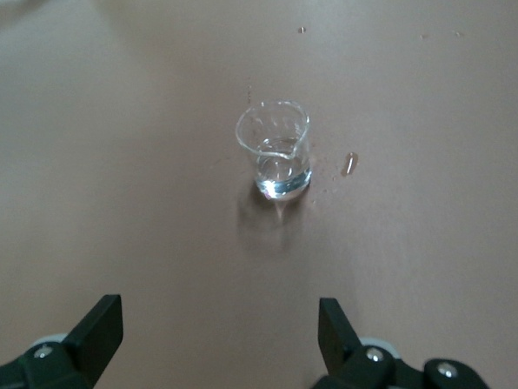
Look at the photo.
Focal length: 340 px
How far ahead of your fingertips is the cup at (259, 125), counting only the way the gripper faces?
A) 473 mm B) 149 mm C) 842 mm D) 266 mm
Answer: B
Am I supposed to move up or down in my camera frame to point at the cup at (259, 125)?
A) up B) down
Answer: A
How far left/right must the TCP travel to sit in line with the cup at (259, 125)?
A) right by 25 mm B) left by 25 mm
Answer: A
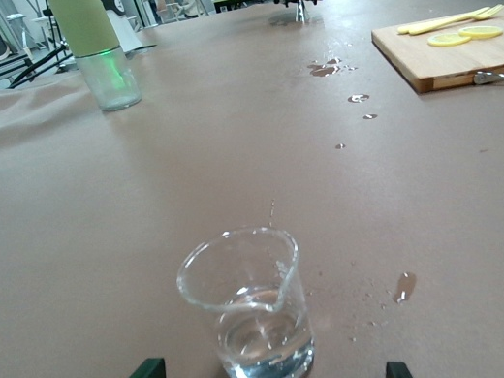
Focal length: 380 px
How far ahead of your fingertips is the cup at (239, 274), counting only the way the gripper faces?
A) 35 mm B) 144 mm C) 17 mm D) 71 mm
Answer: D
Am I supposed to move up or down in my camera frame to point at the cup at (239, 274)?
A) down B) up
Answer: B
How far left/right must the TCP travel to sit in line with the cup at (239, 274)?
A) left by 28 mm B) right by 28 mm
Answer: A
